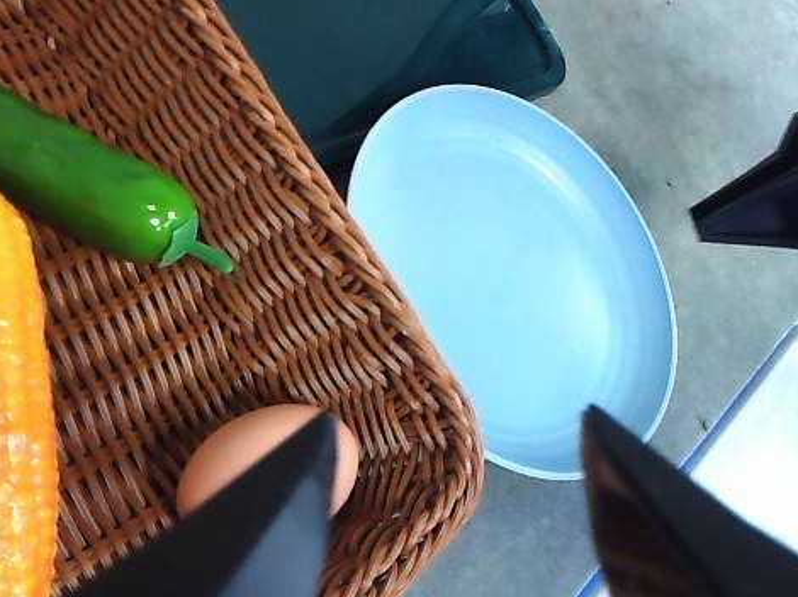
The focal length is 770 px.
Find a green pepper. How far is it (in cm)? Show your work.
Position in the image: (95, 192)
Edge pixels: (31, 212), (78, 129)
Size in pixels = √((78 - 31)² + (212 - 129)²) = 95 px
Real size ≈ 3.0 cm
Depth = focal length × real size / size in pixels = 770 × 3.0 / 95 = 24.3 cm
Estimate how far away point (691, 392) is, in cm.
44.7
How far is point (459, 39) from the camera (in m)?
0.45
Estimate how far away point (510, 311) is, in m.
0.39
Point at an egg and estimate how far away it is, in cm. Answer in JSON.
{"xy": [257, 431], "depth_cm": 24.3}
